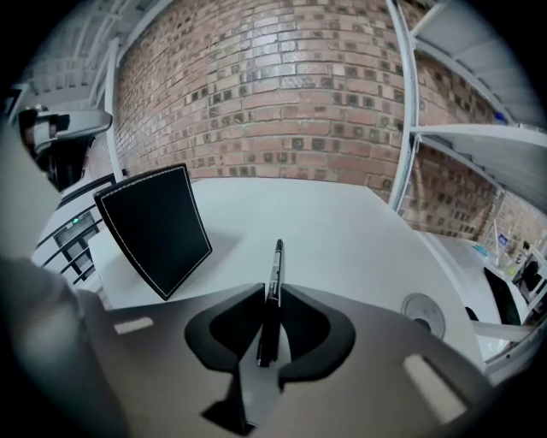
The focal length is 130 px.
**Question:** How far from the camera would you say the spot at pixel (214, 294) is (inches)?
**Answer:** The estimated depth of the spot at pixel (214, 294) from the camera is 3.0 in.

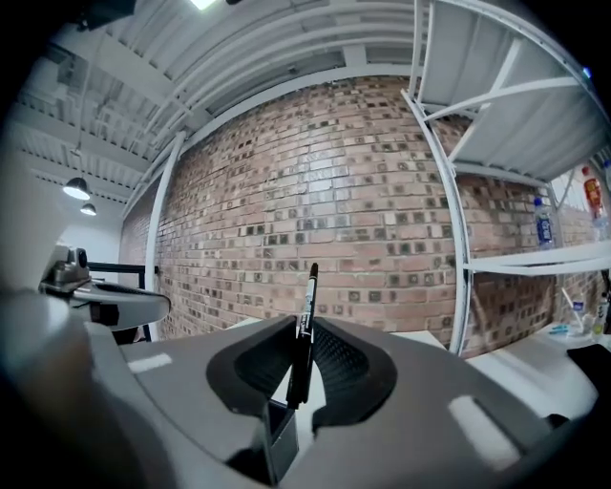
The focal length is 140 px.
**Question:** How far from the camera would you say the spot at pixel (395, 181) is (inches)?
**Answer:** The estimated depth of the spot at pixel (395, 181) from the camera is 20.8 in.

